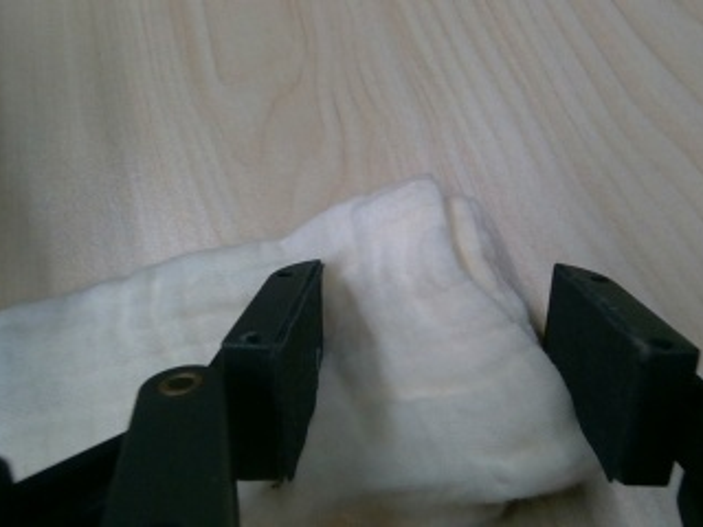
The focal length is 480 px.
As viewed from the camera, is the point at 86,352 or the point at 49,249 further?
the point at 49,249

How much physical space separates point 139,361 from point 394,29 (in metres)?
0.116

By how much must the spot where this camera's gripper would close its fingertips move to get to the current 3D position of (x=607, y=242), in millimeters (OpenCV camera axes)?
(46, -14, 2)

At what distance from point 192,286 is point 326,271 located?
0.028 meters

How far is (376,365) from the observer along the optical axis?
0.090 metres

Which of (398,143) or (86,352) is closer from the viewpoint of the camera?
(86,352)

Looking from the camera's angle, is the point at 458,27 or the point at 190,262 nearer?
the point at 190,262

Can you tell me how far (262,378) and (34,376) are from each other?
0.060 meters

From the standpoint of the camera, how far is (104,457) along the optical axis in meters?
0.065

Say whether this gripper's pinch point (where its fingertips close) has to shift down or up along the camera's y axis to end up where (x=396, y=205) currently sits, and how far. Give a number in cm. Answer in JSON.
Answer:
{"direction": "up", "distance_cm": 2.1}

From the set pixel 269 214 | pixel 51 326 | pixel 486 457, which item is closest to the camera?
pixel 486 457

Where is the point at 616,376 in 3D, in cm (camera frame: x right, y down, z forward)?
(4.0, 1.7, 6.9)

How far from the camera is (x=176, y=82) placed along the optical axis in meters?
0.147

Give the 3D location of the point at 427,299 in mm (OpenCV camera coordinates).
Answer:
(15, 7, 92)

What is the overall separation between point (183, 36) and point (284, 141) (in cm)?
5.4

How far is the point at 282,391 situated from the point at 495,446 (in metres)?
0.039

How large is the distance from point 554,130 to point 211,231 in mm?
96

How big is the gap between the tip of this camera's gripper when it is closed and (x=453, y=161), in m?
0.040

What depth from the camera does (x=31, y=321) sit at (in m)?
0.116

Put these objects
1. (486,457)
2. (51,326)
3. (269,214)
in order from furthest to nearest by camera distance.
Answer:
(269,214) → (51,326) → (486,457)

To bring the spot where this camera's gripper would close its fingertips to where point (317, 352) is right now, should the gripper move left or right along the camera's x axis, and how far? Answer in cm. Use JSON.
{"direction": "left", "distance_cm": 2.4}

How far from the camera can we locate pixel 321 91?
0.139 metres

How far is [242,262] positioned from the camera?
105mm

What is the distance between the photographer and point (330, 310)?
0.097 metres

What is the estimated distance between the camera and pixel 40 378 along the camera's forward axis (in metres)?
0.099

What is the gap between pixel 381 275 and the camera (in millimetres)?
96

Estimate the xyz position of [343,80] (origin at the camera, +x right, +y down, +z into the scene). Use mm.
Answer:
(-2, -54, 140)
